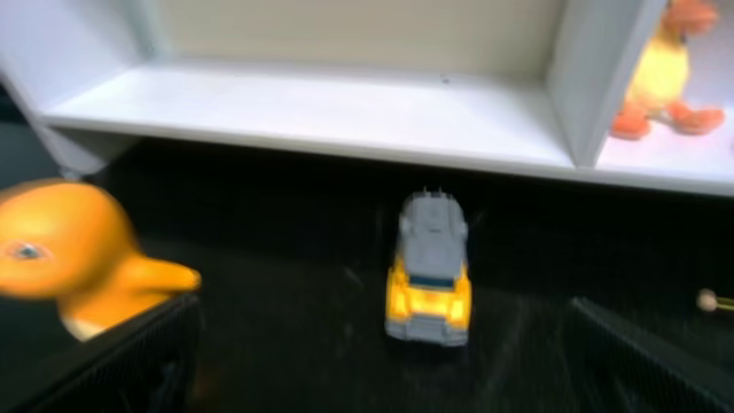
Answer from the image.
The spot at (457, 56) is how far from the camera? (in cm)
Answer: 44.1 cm.
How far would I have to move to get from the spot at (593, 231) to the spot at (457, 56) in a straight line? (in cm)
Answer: 24.5 cm.
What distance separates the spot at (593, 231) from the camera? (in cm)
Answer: 36.7 cm.
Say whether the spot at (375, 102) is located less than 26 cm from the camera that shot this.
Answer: No.
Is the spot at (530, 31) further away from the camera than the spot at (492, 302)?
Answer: Yes.
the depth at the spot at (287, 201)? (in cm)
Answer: 41.7 cm.
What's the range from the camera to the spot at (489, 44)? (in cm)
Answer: 42.4 cm.
